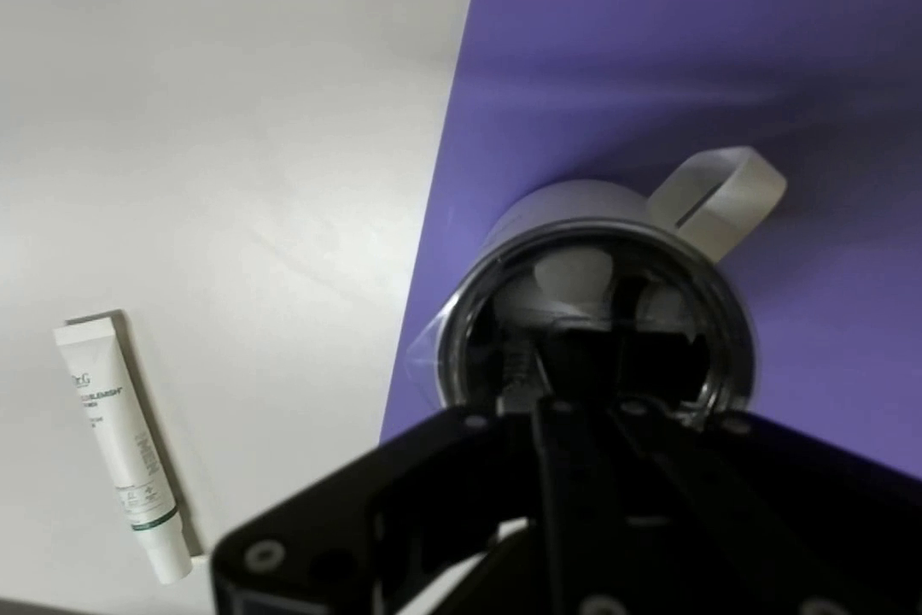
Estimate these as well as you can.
Operator: Give the true size of the tube along its longest axis. Answer in cm. Tell me briefly.
Robot: close to 14.1 centimeters
